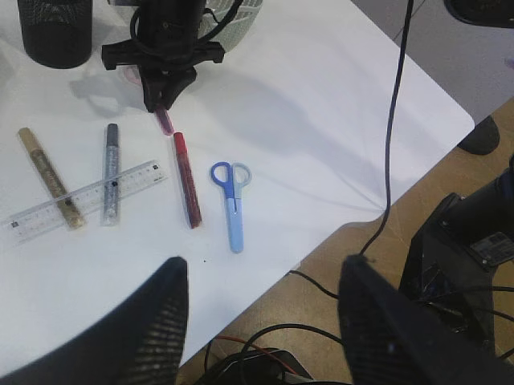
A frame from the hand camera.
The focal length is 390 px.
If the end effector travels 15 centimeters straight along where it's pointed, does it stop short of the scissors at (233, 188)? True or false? True.
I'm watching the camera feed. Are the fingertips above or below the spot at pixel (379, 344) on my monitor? Above.
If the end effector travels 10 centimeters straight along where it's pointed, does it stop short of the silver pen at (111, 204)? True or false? True.
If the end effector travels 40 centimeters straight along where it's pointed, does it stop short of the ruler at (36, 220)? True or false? False.
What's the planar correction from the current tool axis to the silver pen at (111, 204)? 15.9 centimeters left, then 10.2 centimeters down.
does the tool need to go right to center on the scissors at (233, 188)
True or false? False.
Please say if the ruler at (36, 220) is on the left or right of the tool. Left.
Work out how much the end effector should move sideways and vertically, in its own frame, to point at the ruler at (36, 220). 22.0 centimeters left, then 10.5 centimeters down.
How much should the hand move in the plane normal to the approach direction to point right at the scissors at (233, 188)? 3.5 centimeters left, then 11.2 centimeters down.
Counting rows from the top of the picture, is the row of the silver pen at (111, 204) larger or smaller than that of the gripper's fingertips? Smaller.
